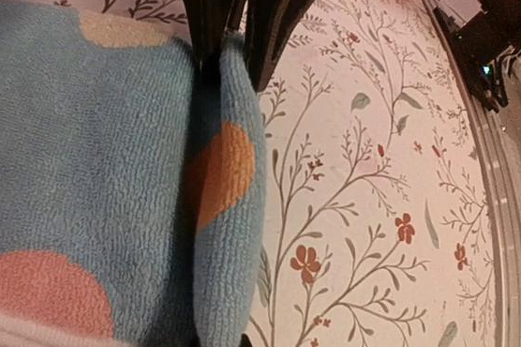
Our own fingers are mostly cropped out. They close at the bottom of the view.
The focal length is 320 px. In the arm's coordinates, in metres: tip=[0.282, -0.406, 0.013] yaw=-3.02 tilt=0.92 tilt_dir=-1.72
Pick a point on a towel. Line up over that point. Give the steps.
Towel: at (94, 178)
Going straight down, the gripper lands at: (210, 343)
Offset right in the image ≈ -0.045 m
Offset up in the image ≈ 0.050 m
Image right, in the arm's axes = (cos(yaw), sin(yaw)) = (cos(-3.02), sin(-3.02)) = (-0.993, -0.121)
Image up, in the arm's axes = (-sin(yaw), cos(yaw)) = (0.121, -0.993)
Move = offset right * image right + offset up * image up = -0.045 * (-0.993, -0.121) + 0.050 * (0.121, -0.993) = (0.051, -0.044) m
Target = tip + move = (0.282, -0.406) + (0.051, -0.044) = (0.333, -0.450) m
Distance to move = sqrt(0.051^2 + (-0.044)^2) = 0.067 m
Lined up already (within 0.02 m)? 0.067 >= 0.02, so no
